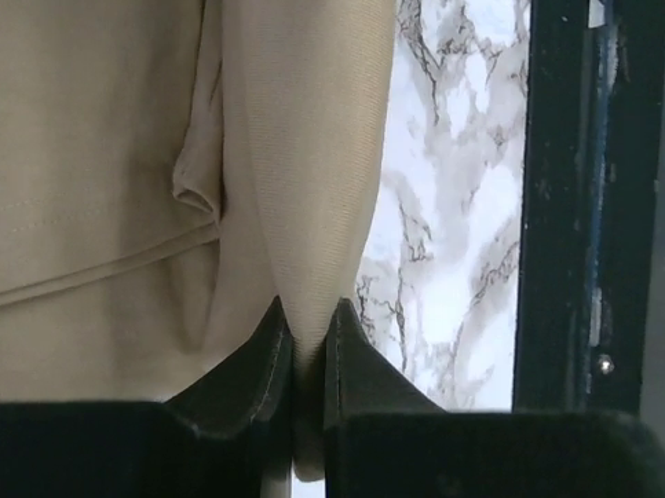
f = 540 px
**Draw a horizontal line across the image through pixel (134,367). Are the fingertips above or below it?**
above

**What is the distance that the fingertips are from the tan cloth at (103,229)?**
~7.2cm

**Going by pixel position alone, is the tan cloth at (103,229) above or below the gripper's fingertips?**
above

